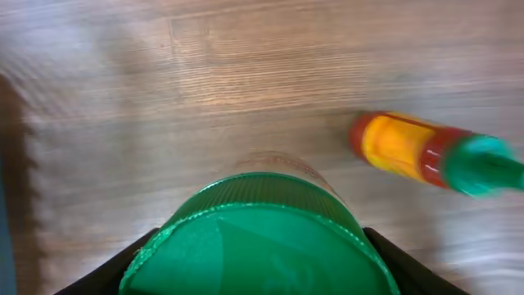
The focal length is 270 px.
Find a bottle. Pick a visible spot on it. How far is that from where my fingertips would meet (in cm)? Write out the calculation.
Where the fingertips would meet: pixel (259, 242), depth ≈ 9.5 cm
Bottle: pixel (453, 158), depth ≈ 17.3 cm
Forward = object depth - fingertip depth = 17.3 - 9.5 = 7.8 cm
Right of the fingertips ≈ 12.7 cm
Down from the fingertips ≈ -2.7 cm
Total distance = sqrt(forward^2 + right^2 + down^2) = sqrt(7.8^2 + 12.7^2 + (-2.7)^2) = 15.1 cm
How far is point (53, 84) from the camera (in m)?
0.29
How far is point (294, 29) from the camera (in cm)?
29.3
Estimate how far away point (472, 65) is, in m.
0.32
